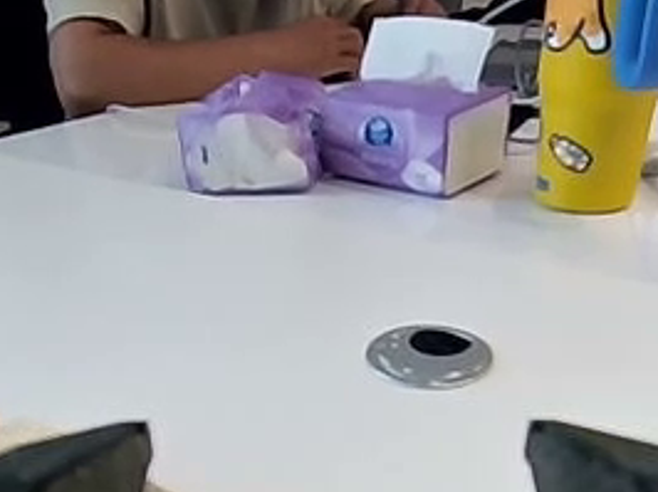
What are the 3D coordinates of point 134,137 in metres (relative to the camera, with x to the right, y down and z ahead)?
(-0.195, -0.105, 0.795)

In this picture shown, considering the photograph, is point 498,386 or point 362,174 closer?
point 498,386

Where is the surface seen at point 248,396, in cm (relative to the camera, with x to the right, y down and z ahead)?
(-3.5, 6.4, 31.7)

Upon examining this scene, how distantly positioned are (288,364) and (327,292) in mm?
84

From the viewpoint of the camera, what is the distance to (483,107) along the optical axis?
0.595 m

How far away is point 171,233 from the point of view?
0.518 m

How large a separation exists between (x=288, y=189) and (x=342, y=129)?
0.063 metres

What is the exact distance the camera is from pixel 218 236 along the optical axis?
511 millimetres

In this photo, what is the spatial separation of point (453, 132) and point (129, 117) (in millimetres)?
447

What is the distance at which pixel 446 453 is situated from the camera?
27.4cm

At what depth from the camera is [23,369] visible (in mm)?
345

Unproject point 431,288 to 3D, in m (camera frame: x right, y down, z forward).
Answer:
(0.057, 0.024, 0.423)

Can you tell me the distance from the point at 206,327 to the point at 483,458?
169 millimetres

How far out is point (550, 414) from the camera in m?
0.299

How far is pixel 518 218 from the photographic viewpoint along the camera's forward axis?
1.746ft

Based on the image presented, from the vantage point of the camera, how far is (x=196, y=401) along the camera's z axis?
315 millimetres

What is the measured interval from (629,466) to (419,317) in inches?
12.41

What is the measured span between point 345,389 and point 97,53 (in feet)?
2.336

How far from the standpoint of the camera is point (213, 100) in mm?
626
